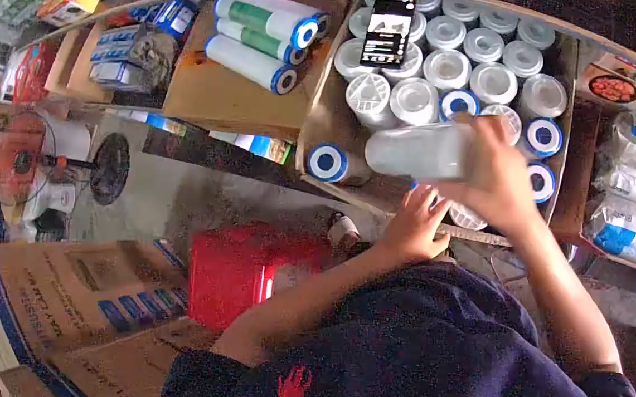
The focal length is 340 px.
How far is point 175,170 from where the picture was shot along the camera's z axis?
1603mm

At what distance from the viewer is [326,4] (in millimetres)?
590

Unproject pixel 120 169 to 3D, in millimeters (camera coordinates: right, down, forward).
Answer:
(-1177, -206, 1780)

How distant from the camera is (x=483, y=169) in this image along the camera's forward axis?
283 mm

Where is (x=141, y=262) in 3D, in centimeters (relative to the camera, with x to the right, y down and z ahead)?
(-75.5, 23.6, 129.6)

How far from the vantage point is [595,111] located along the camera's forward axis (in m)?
0.410

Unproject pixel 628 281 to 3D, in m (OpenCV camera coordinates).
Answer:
(1.306, 0.316, 0.982)

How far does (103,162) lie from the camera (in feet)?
6.071

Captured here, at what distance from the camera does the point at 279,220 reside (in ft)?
4.491

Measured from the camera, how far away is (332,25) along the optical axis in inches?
22.94

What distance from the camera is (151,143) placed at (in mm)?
1661

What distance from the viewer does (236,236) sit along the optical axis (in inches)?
55.14
